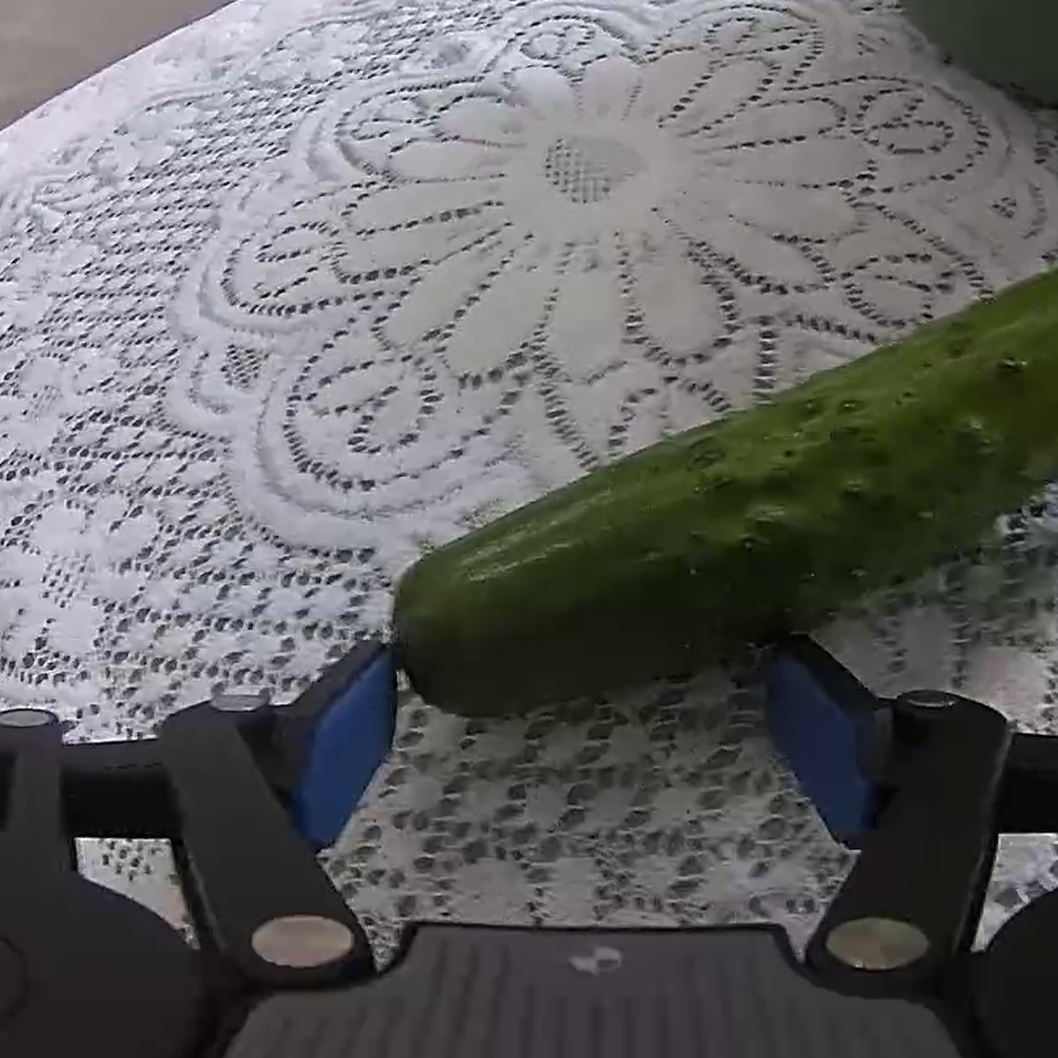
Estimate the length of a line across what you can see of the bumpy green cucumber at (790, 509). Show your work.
True span ≈ 3.4 cm
Opposite edges: (747, 410), (834, 608)
Span in the image = sqrt((834 - 747)^2 + (608 - 410)^2) = 216 px
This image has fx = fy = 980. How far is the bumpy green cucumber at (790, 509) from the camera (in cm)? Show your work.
Depth = focal length * true span / span in the image = 980 * 3.4 / 216 = 15.4 cm
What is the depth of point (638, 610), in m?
0.14
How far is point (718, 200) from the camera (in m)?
0.26
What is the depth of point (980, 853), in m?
0.07
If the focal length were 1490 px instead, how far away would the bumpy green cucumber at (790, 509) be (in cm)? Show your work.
Depth = focal length * true span / span in the image = 1490 * 3.4 / 216 = 23.5 cm
